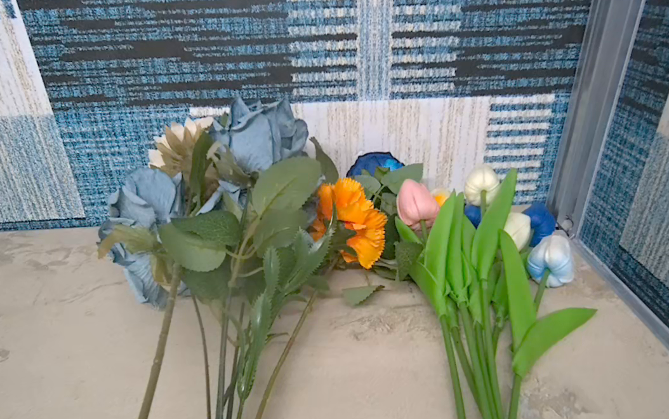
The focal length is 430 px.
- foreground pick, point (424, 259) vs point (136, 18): Point (424, 259).
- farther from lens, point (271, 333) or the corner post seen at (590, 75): The corner post seen at (590, 75).
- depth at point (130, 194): 31.6 cm.
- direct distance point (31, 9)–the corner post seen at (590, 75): 55.0 cm.
